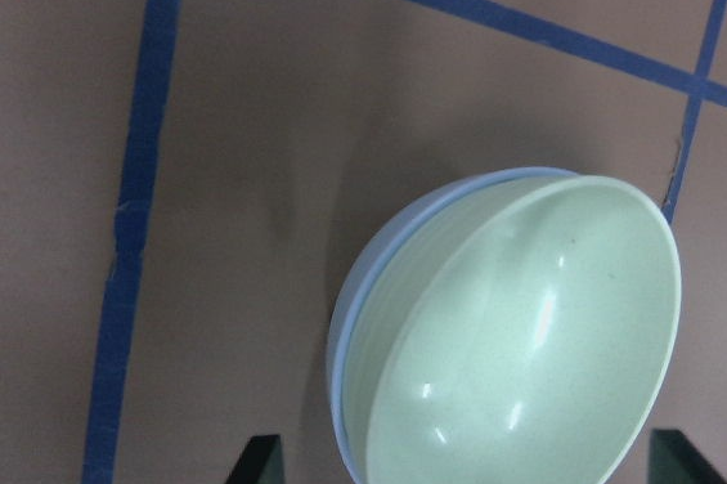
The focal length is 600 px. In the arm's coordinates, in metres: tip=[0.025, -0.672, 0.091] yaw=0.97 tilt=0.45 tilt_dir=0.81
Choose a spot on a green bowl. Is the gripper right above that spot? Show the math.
Green bowl: pixel (512, 339)
Spot straight below the gripper: (350, 338)
Gap right in the image ~ 0.070 m
Gap up in the image ~ -0.008 m
Image right, in the arm's axes = (cos(yaw), sin(yaw)) = (cos(0.97), sin(0.97)) = (0.565, 0.825)
Image up, in the arm's axes = (-sin(yaw), cos(yaw)) = (-0.825, 0.565)
Move = gap right * image right + gap up * image up = 0.070 * (0.565, 0.825) + (-0.008) * (-0.825, 0.565) = (0.046, 0.053) m
Target = tip + move = (0.025, -0.672) + (0.046, 0.053) = (0.071, -0.619) m
Distance to move = sqrt(0.046**2 + 0.053**2) = 0.070 m
Lined up (within 0.02 m)? 0.070 >= 0.02, so no
